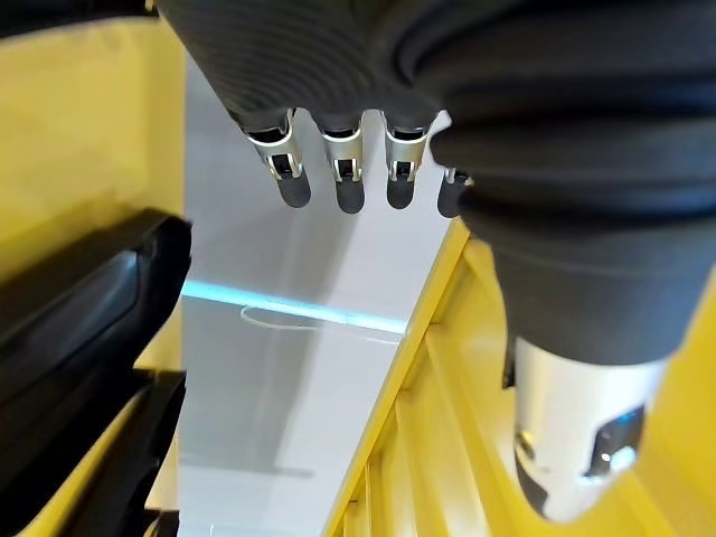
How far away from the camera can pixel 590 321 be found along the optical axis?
0.188 ft

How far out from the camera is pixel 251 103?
0.275ft

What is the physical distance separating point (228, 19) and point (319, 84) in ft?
0.064

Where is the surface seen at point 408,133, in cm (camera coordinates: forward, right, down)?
(15.3, 1.9, -6.8)

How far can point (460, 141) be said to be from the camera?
6.2cm

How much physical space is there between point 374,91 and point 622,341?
6.7 cm

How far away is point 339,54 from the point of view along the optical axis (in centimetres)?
6.6

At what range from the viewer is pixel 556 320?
0.199ft

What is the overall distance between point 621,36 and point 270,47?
0.057m

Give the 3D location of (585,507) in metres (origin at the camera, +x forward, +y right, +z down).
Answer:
(0.070, 0.044, 0.044)

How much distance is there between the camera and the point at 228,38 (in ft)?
0.217

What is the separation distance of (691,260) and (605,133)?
0.90 inches

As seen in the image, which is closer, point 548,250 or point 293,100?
point 548,250

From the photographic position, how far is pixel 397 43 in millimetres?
59

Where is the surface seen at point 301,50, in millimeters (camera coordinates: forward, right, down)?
(67, -12, -45)

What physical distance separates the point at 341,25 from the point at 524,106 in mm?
34

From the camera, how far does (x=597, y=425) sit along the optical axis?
63 millimetres

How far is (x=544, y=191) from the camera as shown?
0.184 feet

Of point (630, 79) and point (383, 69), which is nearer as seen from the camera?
point (630, 79)

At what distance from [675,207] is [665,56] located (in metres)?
0.020
